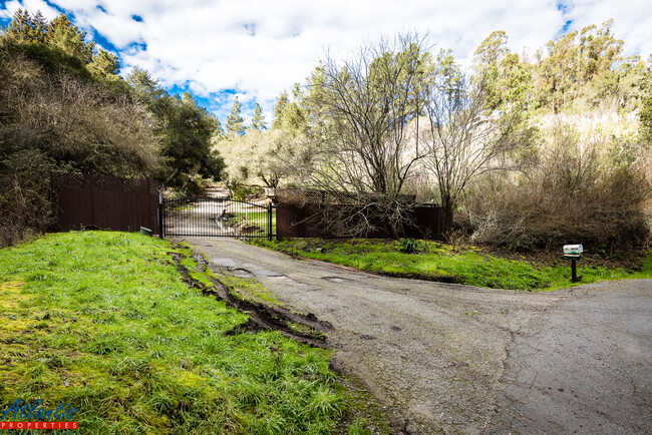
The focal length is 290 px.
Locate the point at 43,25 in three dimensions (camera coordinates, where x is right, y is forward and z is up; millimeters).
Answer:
(-26916, 27938, 18311)

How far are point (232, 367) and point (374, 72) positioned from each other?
432 inches

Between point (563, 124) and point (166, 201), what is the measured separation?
65.9ft

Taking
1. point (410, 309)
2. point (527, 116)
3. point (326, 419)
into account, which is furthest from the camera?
point (527, 116)

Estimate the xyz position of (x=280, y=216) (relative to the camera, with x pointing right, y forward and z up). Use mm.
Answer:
(-2054, 13188, 23)

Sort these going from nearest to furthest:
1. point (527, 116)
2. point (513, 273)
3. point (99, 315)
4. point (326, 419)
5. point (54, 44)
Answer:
point (326, 419) → point (99, 315) → point (513, 273) → point (527, 116) → point (54, 44)

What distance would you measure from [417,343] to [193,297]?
345 centimetres

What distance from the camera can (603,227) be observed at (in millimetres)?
11625

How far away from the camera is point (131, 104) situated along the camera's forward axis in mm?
18406

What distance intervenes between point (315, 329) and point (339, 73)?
9430 millimetres

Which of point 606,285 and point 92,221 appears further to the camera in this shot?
point 92,221

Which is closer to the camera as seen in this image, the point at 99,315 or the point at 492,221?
the point at 99,315

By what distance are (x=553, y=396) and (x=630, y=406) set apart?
68cm

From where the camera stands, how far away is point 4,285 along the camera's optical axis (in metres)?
3.93

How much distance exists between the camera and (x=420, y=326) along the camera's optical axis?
4805 millimetres

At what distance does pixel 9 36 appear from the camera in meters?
16.5

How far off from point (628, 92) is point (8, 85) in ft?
131

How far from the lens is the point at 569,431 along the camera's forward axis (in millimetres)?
2551

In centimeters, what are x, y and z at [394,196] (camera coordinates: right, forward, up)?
(274, 1167, 82)

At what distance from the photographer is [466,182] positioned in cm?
1367

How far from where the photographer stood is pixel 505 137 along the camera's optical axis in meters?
12.0

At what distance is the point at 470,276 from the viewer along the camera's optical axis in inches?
351
